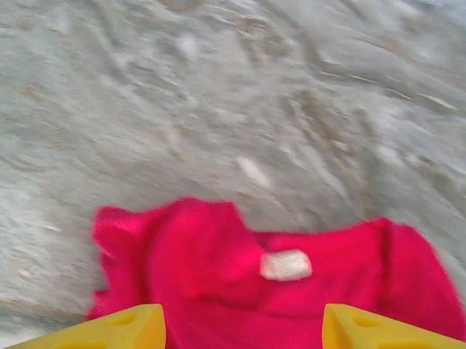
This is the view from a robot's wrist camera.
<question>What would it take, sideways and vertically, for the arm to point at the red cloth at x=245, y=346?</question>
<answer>0.002 metres right and 0.087 metres down.</answer>
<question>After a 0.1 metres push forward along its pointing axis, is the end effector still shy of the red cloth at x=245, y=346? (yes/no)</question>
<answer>no</answer>
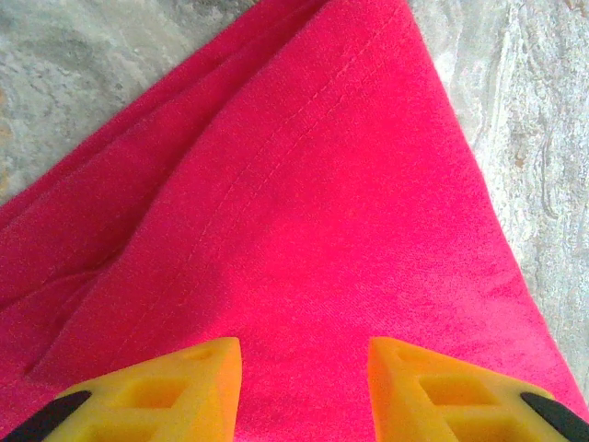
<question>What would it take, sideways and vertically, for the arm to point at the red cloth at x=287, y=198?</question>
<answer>0.005 metres left and 0.031 metres up.</answer>
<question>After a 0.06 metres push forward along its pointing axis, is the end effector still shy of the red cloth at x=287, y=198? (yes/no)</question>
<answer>no</answer>
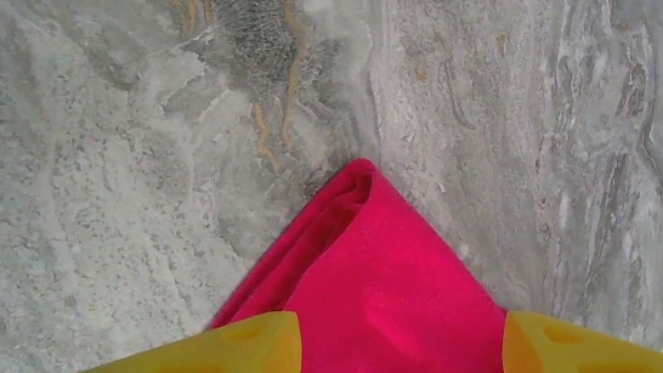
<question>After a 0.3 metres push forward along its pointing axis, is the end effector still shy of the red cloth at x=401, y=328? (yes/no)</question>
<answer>no</answer>
